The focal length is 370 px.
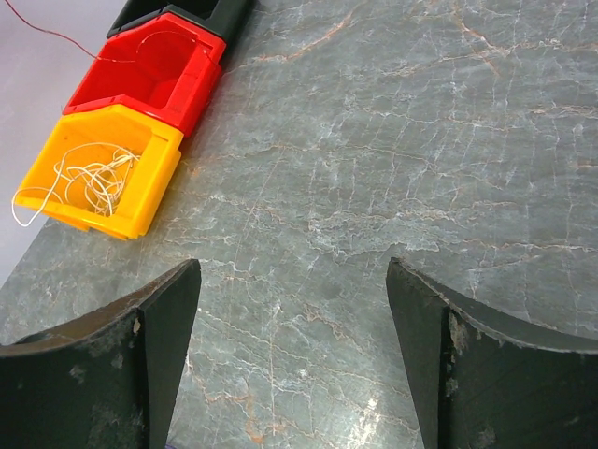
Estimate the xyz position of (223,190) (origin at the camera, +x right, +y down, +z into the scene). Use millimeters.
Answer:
(-69, -33, 345)

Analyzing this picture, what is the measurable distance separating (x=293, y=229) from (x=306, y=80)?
0.513ft

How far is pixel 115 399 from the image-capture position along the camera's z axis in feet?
0.26

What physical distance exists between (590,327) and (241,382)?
7.98 inches

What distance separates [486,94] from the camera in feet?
0.80

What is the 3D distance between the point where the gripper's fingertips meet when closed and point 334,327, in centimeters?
9.9

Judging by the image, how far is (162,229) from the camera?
37.0 cm

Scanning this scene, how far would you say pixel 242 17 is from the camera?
43.8 cm

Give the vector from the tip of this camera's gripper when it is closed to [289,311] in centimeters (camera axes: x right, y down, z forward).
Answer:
(-0.3, 4.2, 10.5)

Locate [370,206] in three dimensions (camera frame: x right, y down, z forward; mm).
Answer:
(51, -13, 255)

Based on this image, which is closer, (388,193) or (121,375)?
(121,375)

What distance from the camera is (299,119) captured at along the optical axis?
0.33 m

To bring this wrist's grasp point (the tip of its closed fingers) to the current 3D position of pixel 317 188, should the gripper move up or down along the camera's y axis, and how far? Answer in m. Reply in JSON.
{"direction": "up", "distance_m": 0.047}

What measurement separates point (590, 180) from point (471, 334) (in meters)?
0.17

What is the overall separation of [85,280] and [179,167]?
0.17 meters

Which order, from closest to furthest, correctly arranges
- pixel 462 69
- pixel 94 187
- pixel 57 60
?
1. pixel 462 69
2. pixel 94 187
3. pixel 57 60

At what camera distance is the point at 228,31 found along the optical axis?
41.7cm

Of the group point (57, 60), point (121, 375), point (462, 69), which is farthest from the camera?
point (57, 60)

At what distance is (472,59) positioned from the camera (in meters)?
0.26

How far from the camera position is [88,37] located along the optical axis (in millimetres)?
553

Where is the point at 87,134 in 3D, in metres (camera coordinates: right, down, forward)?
(-0.251, -0.108, 0.433)

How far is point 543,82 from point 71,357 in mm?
278

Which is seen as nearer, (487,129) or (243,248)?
(487,129)

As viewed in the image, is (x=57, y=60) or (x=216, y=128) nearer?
(x=216, y=128)

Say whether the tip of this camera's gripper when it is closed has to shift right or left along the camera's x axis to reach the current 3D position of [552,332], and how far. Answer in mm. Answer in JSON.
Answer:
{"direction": "right", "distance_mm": 57}

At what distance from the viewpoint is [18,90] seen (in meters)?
0.52

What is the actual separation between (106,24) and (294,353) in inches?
23.37
